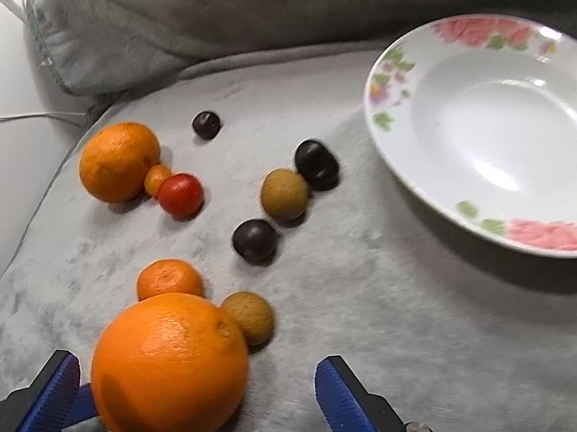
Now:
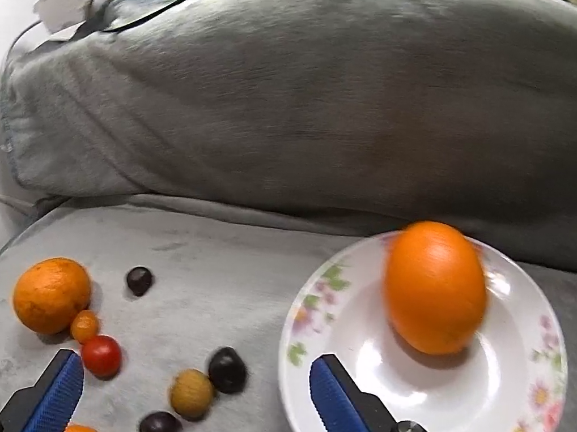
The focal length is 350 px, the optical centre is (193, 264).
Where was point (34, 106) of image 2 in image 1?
[65, 19]
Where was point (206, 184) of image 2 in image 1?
[251, 32]
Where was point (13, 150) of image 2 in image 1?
[54, 62]
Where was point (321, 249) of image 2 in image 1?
hidden
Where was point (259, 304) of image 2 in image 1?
[333, 110]
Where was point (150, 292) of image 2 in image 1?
[220, 133]
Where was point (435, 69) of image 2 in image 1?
out of view
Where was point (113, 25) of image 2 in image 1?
out of view
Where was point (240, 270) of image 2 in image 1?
[305, 90]
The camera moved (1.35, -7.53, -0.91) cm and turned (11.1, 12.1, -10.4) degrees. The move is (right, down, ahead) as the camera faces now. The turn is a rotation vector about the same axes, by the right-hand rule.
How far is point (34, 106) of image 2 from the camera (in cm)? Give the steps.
Same point in image 1: (65, 19)
Lens distortion: too large to triangulate
Depth by eye ~ 35.6 cm
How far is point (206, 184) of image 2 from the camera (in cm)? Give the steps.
Same point in image 1: (251, 32)
Lens distortion: too large to triangulate
Depth by eye ~ 32.0 cm
